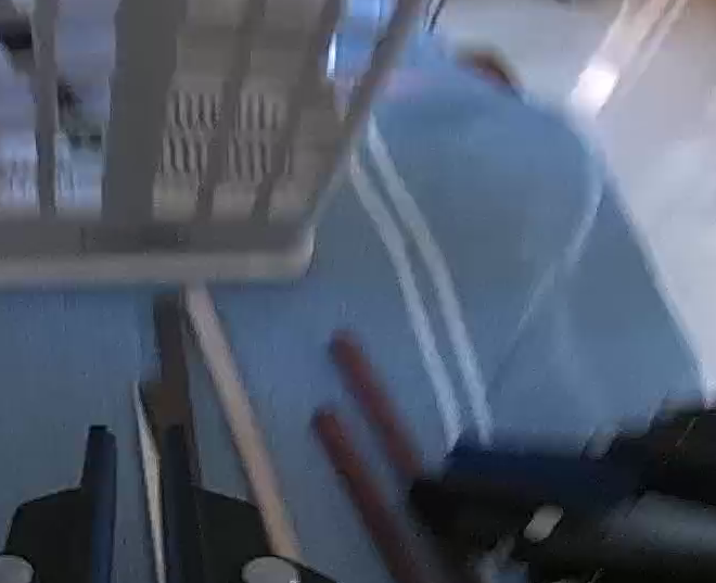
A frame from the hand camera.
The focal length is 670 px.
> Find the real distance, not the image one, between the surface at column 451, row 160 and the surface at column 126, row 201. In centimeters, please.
15.8 cm
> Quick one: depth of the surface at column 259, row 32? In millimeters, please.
134 mm
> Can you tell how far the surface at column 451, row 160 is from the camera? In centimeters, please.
28.1 cm
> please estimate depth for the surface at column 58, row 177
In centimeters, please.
15.0 cm
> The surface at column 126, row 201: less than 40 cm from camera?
yes
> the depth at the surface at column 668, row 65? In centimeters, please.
202.8 cm
